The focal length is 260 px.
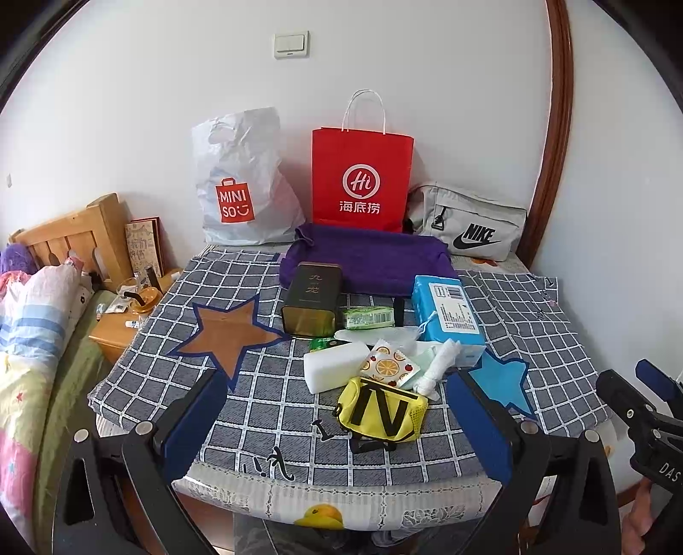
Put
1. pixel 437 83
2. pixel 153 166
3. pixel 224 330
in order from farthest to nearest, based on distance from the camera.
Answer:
pixel 153 166
pixel 437 83
pixel 224 330

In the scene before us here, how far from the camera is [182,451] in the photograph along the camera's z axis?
6.3cm

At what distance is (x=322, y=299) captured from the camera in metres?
0.379

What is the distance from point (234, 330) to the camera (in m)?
0.396

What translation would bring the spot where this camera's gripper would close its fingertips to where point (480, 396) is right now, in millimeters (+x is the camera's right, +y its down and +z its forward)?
(53, 2, -48)

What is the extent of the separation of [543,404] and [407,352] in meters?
0.257

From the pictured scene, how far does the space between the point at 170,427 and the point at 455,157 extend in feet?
2.628

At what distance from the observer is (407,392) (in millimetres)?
308

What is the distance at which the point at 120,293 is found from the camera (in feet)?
2.249

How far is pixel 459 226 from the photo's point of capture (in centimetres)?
59.2

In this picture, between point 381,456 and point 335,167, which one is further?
point 335,167

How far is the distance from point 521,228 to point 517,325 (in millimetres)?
341

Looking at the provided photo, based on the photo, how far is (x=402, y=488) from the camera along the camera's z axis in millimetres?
229

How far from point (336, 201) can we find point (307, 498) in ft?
1.909

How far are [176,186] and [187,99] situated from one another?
284mm

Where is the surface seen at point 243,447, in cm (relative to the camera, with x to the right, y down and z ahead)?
(-10.9, 17.6, 25.6)

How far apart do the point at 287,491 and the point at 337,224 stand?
0.568 m

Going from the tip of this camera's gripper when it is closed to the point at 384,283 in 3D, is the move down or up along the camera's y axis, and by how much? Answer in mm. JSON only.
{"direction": "up", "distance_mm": 58}

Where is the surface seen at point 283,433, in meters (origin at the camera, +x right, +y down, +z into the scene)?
(-0.064, 0.162, 0.278)

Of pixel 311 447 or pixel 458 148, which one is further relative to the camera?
pixel 458 148

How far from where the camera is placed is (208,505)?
0.203 meters

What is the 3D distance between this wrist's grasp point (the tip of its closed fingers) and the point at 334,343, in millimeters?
243

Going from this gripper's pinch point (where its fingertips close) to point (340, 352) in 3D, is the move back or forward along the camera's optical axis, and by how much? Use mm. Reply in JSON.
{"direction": "forward", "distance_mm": 182}

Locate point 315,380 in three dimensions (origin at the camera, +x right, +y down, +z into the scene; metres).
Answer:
(-0.027, 0.100, 0.302)

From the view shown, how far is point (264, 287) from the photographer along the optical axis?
1.593ft

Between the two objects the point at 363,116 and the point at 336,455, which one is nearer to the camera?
the point at 336,455

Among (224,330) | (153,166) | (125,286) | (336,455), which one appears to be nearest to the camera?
(336,455)
